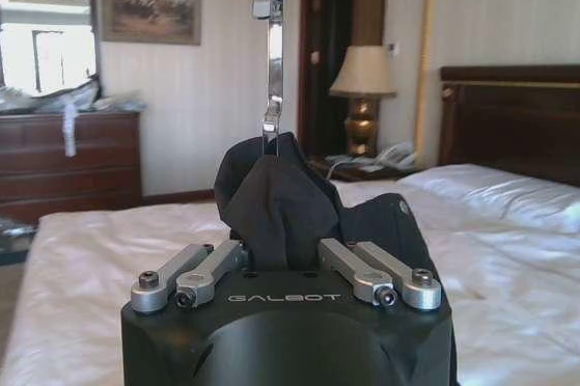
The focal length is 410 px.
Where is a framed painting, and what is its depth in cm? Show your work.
Pixel: (152, 4)
Opposite edges: (101, 1), (201, 4)
Span in pixels = √((201 - 101)² + (4 - 1)²) = 100 px
Physical span ≈ 81.1 cm
Distance = focal length · physical span / span in pixels = 410 · 81.1 / 100 = 332.5 cm
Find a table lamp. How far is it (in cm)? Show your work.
Pixel: (362, 82)
Opposite edges: (347, 140), (376, 46)
Span in pixels = √((376 - 347)² + (140 - 46)²) = 98 px
Physical span ≈ 66.4 cm
Distance = focal length · physical span / span in pixels = 410 · 66.4 / 98 = 277.8 cm
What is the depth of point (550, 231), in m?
1.251
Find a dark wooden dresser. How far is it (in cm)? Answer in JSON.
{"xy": [16, 170], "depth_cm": 271.6}
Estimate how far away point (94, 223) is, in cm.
146.1
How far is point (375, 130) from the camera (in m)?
2.743
